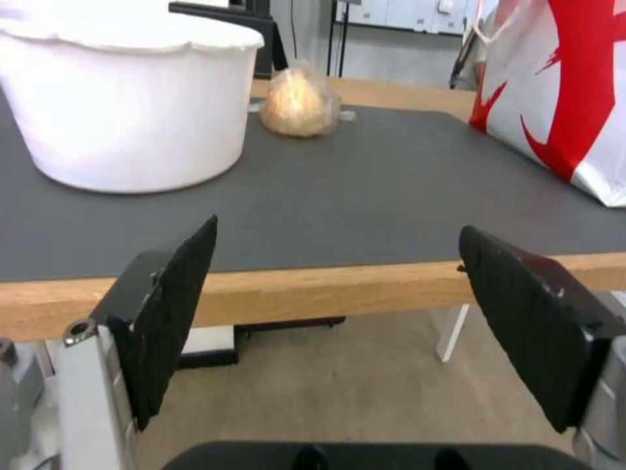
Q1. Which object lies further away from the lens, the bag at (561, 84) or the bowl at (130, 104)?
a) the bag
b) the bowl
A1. a

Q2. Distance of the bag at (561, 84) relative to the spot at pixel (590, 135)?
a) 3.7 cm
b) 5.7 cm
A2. b

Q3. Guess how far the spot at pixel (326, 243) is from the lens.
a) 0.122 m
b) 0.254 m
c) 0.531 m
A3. b

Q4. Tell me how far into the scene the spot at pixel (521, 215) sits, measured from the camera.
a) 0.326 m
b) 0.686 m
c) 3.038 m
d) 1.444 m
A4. a

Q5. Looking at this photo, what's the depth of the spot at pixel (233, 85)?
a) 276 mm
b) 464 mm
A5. a

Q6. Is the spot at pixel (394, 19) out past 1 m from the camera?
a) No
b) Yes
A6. b

